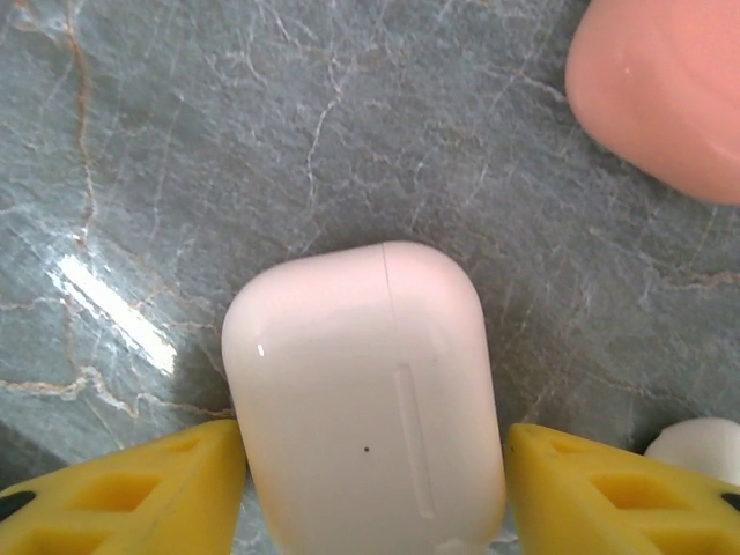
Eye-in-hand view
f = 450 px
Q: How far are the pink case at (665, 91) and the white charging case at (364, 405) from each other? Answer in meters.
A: 0.064 m
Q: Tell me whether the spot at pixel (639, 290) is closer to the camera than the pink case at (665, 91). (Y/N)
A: N
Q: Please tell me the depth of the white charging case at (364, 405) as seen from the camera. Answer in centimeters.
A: 7.1 cm
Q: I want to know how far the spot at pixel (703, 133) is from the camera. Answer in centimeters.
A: 6.6 cm
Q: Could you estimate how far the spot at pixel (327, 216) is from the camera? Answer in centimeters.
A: 8.5 cm
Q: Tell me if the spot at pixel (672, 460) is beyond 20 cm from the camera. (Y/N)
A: N
